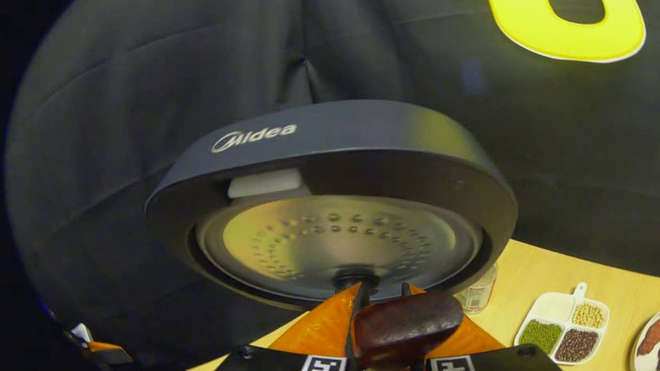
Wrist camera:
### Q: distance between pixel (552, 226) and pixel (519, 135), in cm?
~23.5 cm

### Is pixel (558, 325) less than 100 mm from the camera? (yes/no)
No

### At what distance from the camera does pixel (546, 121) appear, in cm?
~31.1 cm

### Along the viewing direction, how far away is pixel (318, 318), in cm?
~10.2 cm

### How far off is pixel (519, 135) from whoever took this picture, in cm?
~36.2 cm

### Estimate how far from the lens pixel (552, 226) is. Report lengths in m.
~0.375 m

